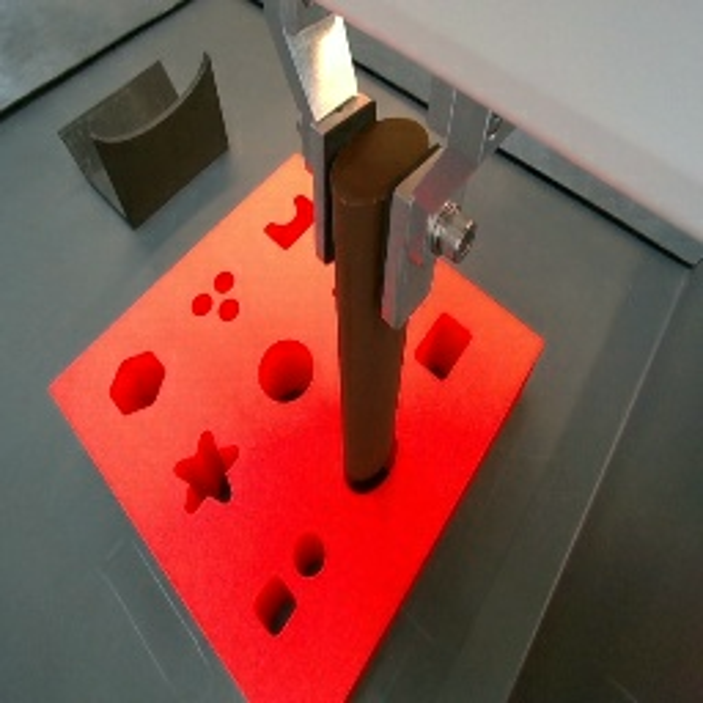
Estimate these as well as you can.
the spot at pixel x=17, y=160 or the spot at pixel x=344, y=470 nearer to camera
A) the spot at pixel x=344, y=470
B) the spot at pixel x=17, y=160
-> A)
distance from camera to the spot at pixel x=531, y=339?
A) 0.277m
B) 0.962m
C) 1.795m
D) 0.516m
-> A)
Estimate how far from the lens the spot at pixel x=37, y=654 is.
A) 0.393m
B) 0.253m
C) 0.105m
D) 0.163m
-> B)
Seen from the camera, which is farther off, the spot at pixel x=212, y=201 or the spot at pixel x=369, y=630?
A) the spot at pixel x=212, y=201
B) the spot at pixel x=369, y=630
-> A)
